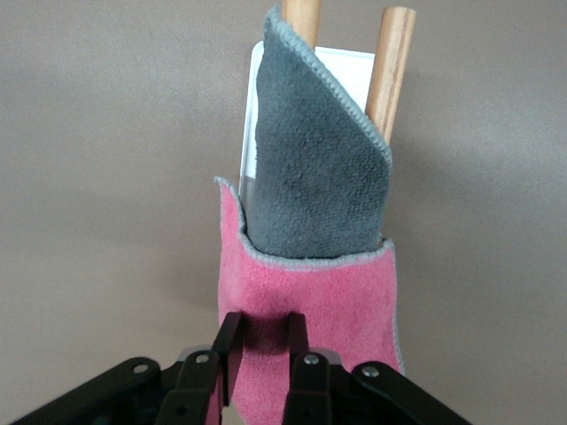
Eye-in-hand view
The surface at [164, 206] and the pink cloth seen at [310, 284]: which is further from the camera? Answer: The surface at [164, 206].
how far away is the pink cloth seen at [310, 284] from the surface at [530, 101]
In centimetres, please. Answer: 23.2 centimetres.
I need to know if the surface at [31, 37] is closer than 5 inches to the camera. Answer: No.
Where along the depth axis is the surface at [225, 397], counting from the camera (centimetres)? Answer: 12.9 centimetres.
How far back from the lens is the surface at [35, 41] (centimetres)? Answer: 25.6 centimetres.
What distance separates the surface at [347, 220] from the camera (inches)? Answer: 6.0 inches.
